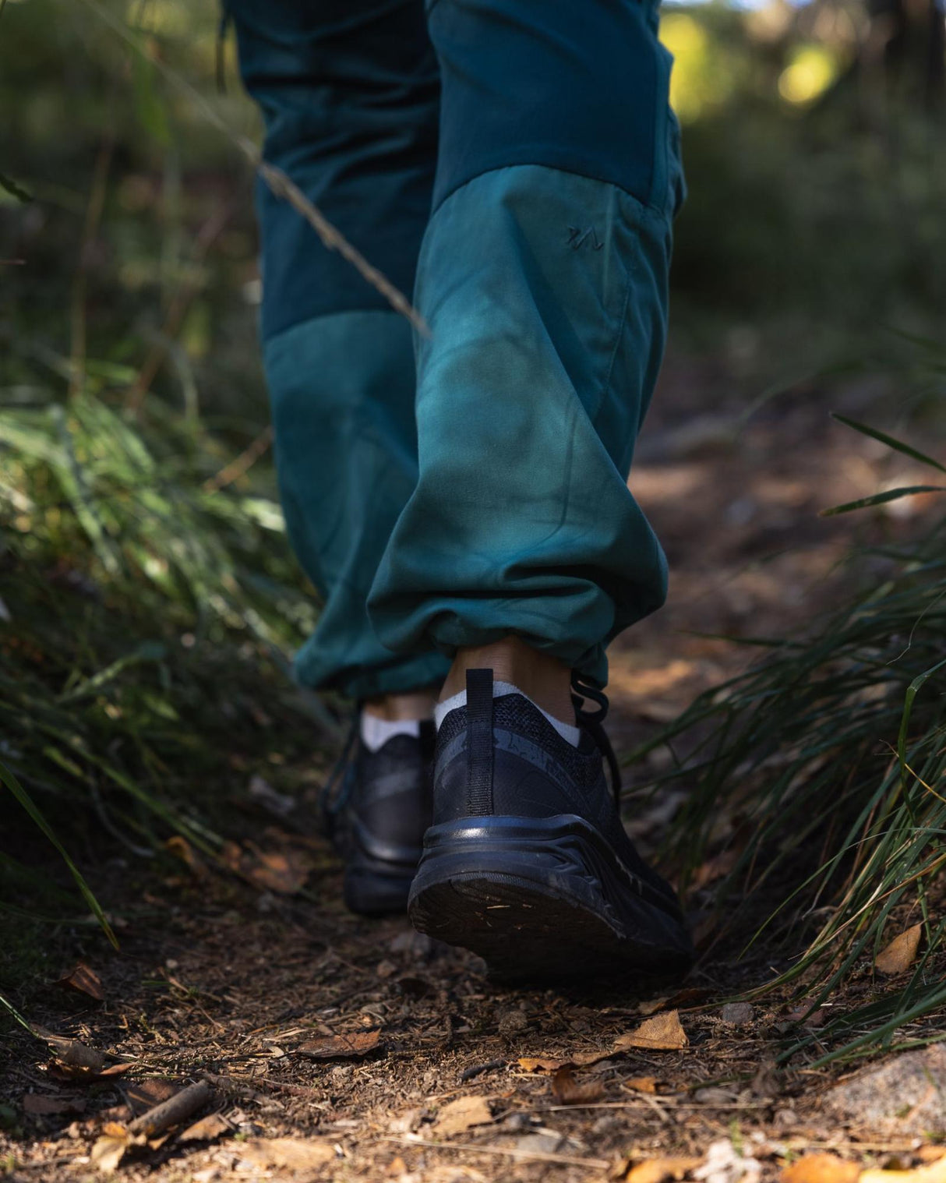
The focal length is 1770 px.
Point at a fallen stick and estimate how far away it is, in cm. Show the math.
Pixel: (506, 1151)
Edges: (381, 1139), (612, 1165)
Apparent size = sqrt((612 - 381)^2 + (1165 - 1139)^2) = 232 px
Real size ≈ 11.0 cm
Distance = focal length * real size / apparent size = 1770 * 11.0 / 232 = 83.9 cm
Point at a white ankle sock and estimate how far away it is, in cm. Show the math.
Pixel: (509, 690)
Edges: (438, 703), (580, 730)
Apparent size = sqrt((580 - 438)^2 + (730 - 703)^2) = 145 px
Real size ≈ 8.2 cm
Distance = focal length * real size / apparent size = 1770 * 8.2 / 145 = 100.1 cm
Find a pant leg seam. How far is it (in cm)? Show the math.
Pixel: (555, 168)
Edges: (459, 182), (665, 210)
Apparent size = sqrt((665 - 459)^2 + (210 - 182)^2) = 208 px
Real size ≈ 11.7 cm
Distance = focal length * real size / apparent size = 1770 * 11.7 / 208 = 99.6 cm
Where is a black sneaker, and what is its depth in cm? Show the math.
Pixel: (536, 852)
Edges: (448, 715), (626, 977)
Apparent size = sqrt((626 - 448)^2 + (977 - 715)^2) = 317 px
Real size ≈ 17.2 cm
Distance = focal length * real size / apparent size = 1770 * 17.2 / 317 = 96.0 cm
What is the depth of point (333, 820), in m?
1.271
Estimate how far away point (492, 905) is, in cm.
93.2
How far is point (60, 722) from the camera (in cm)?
122.9
